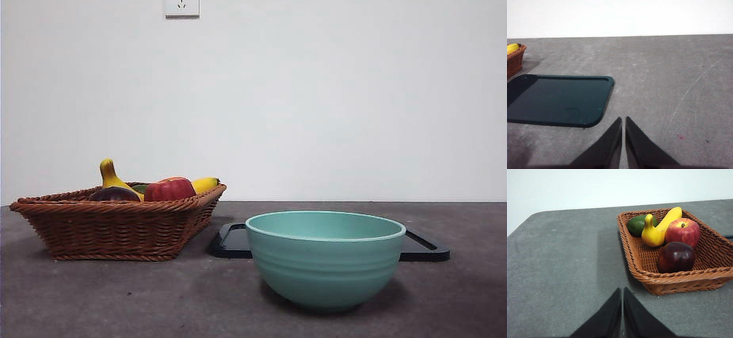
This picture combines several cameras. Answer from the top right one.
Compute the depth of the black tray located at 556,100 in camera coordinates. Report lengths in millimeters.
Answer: approximately 338 millimeters
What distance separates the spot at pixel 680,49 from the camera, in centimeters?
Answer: approximately 54.3 centimeters
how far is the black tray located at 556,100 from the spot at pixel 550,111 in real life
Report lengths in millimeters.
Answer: approximately 33 millimeters
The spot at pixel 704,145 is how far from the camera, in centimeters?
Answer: approximately 23.2 centimeters
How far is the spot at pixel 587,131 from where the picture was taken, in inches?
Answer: approximately 10.5 inches
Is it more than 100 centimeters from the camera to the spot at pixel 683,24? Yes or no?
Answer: no
